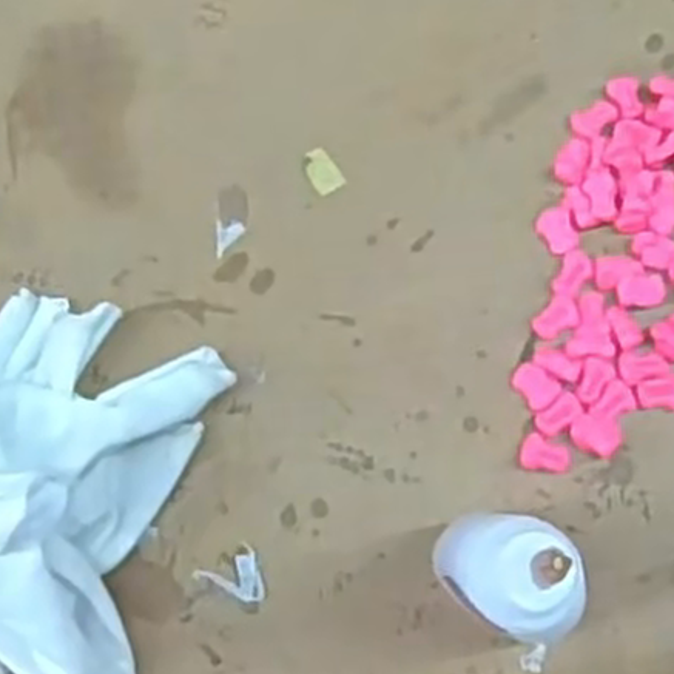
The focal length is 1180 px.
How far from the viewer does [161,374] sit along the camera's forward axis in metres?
0.290

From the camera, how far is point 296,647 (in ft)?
0.946

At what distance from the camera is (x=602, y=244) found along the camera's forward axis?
0.307 m

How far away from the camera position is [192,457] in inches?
11.52

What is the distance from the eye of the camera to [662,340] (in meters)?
0.297

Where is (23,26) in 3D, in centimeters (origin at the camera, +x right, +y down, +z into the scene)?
(-8.6, -8.5, 32.6)

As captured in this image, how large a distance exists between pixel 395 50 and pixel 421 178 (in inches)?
1.47

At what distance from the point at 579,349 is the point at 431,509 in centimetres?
5.5

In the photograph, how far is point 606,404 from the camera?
0.296 m

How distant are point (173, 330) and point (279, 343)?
0.092ft

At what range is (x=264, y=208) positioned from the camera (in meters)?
0.314

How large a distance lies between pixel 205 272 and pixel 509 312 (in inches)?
3.14

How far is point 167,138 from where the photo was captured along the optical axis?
1.045 feet

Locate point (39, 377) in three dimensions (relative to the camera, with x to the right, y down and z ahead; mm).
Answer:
(-73, 10, 286)

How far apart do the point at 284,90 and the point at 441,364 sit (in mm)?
86

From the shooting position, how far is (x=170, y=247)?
312 mm

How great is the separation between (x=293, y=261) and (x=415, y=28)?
0.073 metres

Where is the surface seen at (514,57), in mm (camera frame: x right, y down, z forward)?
(48, -75, 321)
